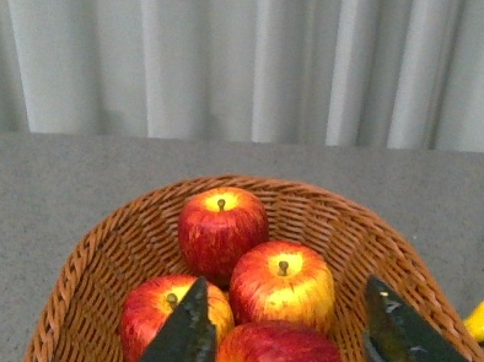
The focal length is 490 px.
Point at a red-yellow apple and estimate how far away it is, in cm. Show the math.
Pixel: (224, 221)
Edges: (187, 266), (251, 192)
Apparent size = sqrt((251 - 187)**2 + (266 - 192)**2) = 98 px
Real size ~ 7.2 cm
Depth = focal length * real size / apparent size = 490 * 7.2 / 98 = 36.0 cm
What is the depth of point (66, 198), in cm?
51.9
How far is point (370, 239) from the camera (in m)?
0.364
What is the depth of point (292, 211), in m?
0.410
